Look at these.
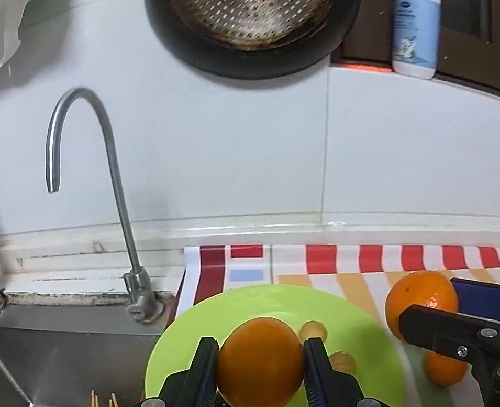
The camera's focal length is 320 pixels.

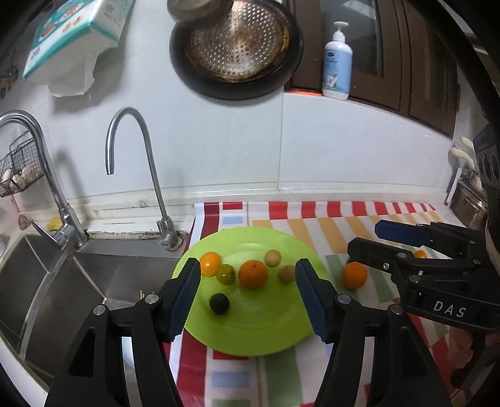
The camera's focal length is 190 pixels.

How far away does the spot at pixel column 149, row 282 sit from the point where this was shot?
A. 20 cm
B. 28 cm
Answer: B. 28 cm
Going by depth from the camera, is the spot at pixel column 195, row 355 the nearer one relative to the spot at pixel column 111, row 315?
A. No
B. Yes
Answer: A. No
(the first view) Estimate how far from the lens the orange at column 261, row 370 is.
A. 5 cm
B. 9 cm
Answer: B. 9 cm
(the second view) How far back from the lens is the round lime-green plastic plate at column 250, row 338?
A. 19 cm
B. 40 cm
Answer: A. 19 cm
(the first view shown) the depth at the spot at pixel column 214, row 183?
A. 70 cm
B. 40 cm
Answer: B. 40 cm
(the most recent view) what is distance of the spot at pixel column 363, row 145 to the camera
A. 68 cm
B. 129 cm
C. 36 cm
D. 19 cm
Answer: C. 36 cm
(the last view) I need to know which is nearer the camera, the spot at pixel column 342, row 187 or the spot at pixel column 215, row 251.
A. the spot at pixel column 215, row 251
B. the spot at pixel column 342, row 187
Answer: A. the spot at pixel column 215, row 251
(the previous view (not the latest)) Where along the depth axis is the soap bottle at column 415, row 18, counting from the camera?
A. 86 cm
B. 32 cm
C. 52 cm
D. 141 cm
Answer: B. 32 cm
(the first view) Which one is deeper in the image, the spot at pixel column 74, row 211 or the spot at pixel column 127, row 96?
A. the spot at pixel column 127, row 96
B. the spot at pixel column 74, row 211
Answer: B. the spot at pixel column 74, row 211
